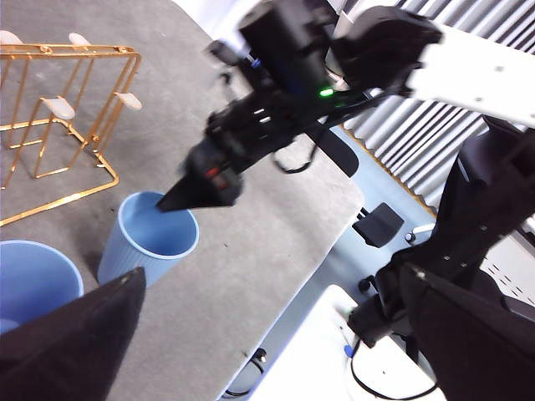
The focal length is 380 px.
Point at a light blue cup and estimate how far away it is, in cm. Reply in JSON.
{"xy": [149, 238], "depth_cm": 43.0}
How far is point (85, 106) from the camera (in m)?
0.587
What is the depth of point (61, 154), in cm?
50.3
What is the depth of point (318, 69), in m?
0.320
